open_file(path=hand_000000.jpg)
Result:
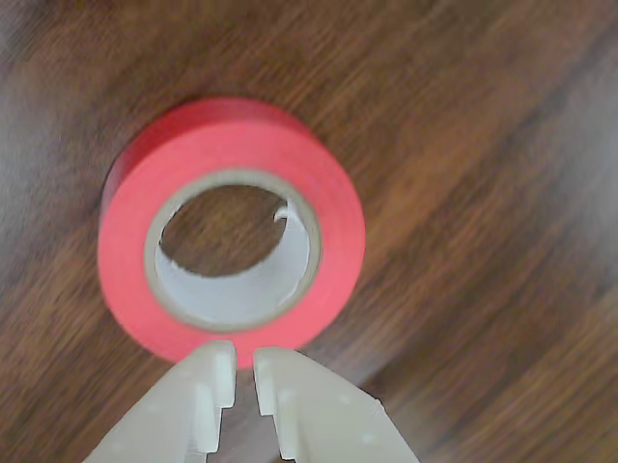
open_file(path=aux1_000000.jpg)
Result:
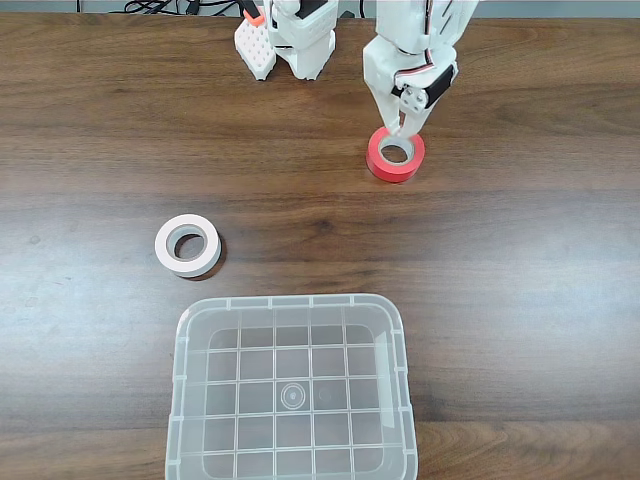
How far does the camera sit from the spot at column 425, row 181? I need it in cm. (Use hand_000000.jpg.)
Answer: The depth is 19.0 cm.
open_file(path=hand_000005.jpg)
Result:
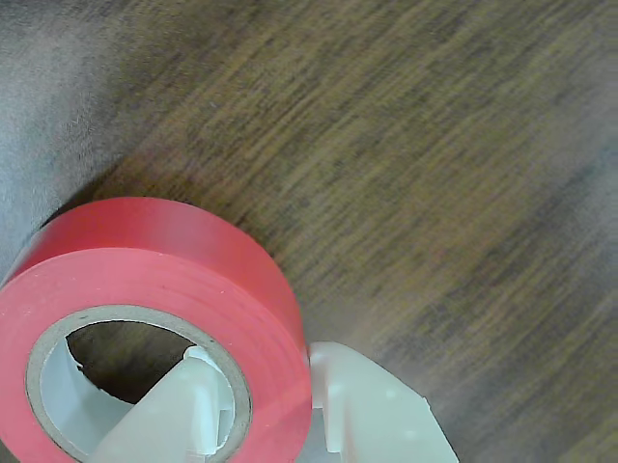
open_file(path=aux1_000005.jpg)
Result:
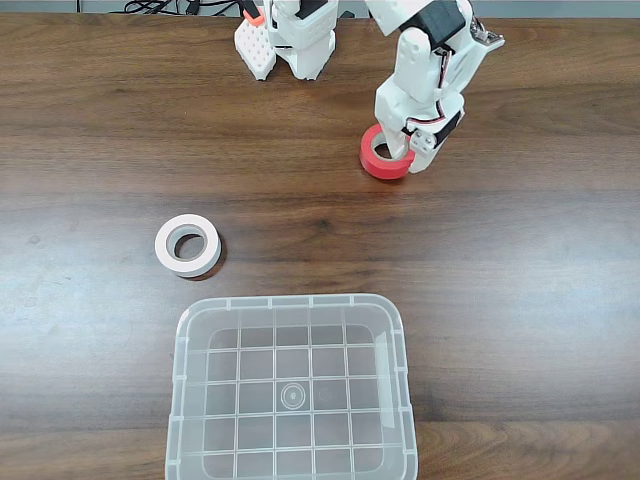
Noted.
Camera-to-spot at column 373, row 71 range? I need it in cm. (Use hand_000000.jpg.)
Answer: 16.6 cm, roughly.
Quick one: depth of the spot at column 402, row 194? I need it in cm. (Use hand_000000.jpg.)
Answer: Estimated at 19.0 cm.
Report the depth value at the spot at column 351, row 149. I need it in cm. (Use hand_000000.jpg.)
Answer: The depth is 17.5 cm.
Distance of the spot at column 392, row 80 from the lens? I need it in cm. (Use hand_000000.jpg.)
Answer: About 16.9 cm.
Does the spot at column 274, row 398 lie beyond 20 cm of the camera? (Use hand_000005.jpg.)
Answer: No
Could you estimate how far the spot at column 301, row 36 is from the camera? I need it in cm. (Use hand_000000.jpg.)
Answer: The spot at column 301, row 36 sits about 15.4 cm away.
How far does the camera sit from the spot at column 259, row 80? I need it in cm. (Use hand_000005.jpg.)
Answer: Roughly 10.6 cm.
